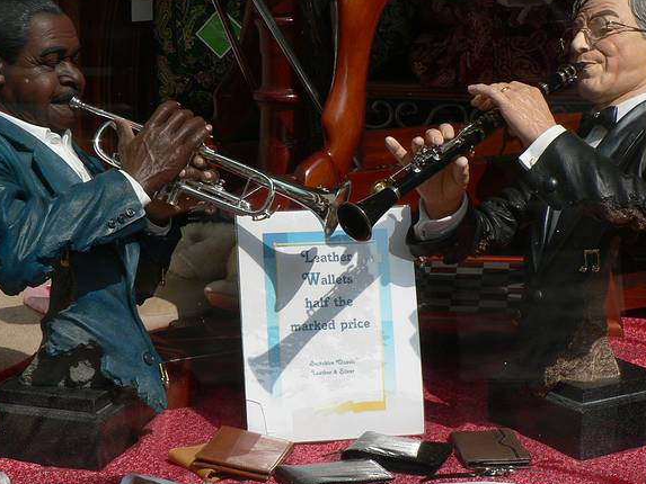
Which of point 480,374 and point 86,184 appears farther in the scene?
point 480,374

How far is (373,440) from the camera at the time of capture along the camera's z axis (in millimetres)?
2521

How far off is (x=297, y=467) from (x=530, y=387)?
587mm

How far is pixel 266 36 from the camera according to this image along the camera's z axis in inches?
103

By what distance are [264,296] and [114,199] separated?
456 millimetres

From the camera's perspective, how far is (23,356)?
2617 mm

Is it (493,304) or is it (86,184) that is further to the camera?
(493,304)

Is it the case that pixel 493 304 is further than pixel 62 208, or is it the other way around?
pixel 493 304

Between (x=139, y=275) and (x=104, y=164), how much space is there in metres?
0.28

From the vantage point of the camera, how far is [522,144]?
2.40 metres

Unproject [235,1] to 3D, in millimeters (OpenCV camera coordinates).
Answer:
(-205, -562, 2563)

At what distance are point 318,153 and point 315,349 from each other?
18.2 inches

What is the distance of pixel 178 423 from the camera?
2646 millimetres

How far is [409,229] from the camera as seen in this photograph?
8.48 ft

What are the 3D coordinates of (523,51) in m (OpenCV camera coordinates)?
(0.49, -0.46, 2.67)

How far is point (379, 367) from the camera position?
2.60 metres

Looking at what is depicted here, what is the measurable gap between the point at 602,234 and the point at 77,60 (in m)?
1.24

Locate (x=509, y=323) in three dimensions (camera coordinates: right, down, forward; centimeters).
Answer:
(47, 20, 278)

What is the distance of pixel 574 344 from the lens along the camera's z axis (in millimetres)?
2552

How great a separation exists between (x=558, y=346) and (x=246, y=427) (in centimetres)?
75

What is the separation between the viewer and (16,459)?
8.12 feet
